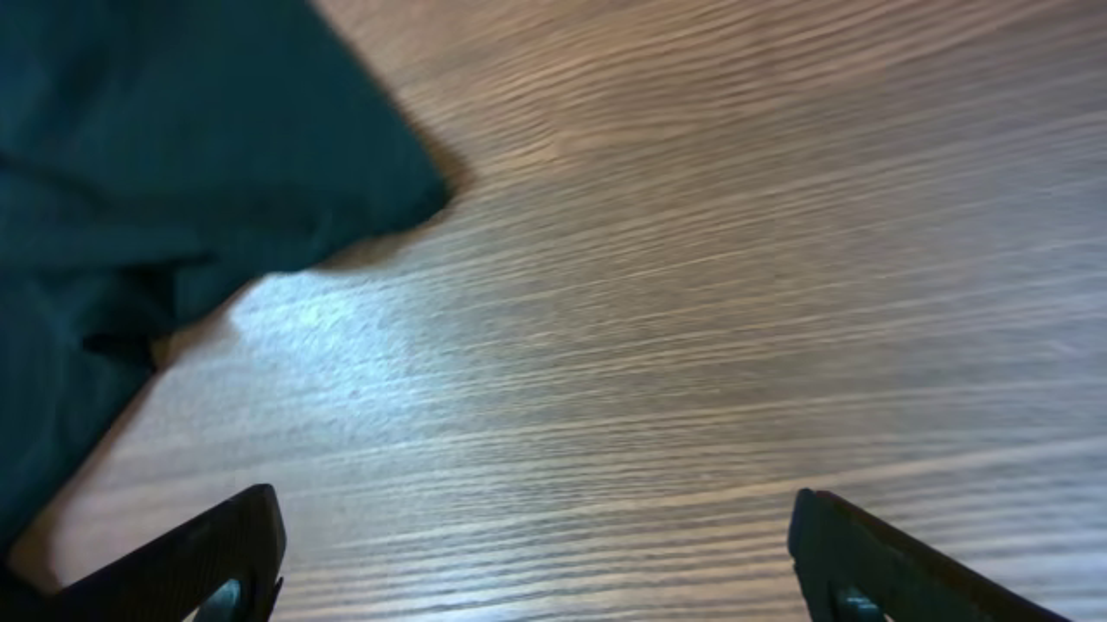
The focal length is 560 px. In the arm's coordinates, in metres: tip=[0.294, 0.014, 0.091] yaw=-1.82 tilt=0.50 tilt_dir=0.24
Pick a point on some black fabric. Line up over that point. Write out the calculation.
Black fabric: pixel (213, 154)
Where the gripper would land: (623, 413)
Offset right in the picture ≈ -0.179 m
Offset up in the picture ≈ 0.102 m
Picture right, in the arm's axes = (cos(yaw), sin(yaw)) = (cos(-1.82), sin(-1.82)) = (-0.247, -0.969)
Picture up, in the arm's axes = (-sin(yaw), cos(yaw)) = (0.969, -0.247)
Move = offset right · picture right + offset up · picture up = -0.179 · (-0.247, -0.969) + 0.102 · (0.969, -0.247) = (0.143, 0.148) m
Target = tip + move = (0.294, 0.014) + (0.143, 0.148) = (0.437, 0.162) m
Distance to move = √(0.143² + 0.148²) = 0.206 m
Lined up before moving (within 0.02 m)? 0.206 ≥ 0.02, so no
